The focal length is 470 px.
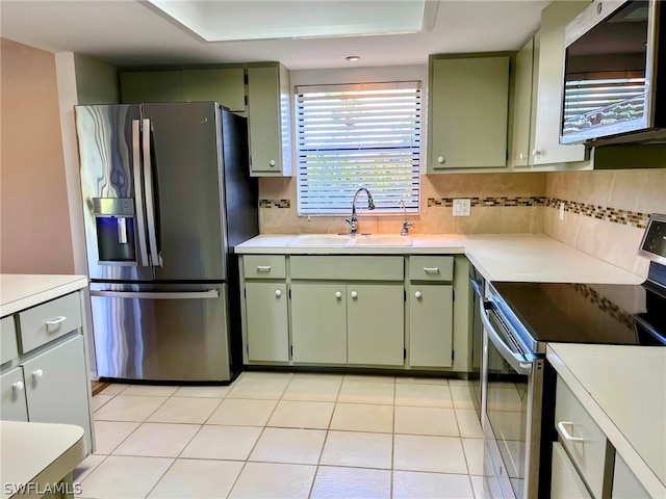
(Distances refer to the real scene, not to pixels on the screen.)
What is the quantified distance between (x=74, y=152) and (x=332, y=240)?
1.75 metres

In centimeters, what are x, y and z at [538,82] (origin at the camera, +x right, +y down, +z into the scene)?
(104, -84, 236)

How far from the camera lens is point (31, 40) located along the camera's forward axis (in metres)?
2.58

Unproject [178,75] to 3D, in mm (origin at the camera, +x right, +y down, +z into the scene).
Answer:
(-1053, -1188, 3180)

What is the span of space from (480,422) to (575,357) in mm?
1482

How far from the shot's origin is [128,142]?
2764 mm

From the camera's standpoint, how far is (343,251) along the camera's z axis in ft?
9.59

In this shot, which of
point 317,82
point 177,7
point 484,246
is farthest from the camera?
point 317,82

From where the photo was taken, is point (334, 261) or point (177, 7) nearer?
point (177, 7)

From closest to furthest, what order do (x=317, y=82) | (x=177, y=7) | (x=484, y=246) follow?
(x=177, y=7), (x=484, y=246), (x=317, y=82)

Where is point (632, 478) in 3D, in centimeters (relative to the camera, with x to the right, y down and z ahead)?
(50, 38, 78)

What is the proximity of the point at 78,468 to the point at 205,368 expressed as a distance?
95 centimetres

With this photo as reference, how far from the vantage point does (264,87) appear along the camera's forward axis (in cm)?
314

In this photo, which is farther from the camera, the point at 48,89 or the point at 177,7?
the point at 48,89

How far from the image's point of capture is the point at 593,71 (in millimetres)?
1440

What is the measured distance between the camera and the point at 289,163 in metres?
3.35

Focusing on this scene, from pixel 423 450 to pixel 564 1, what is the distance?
2101mm

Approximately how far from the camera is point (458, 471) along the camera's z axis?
2086mm

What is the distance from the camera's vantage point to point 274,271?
3010mm

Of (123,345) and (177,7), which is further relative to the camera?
(123,345)

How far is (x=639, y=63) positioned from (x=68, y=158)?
3.01 m

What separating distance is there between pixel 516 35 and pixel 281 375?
2.51 m

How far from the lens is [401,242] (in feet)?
10.3
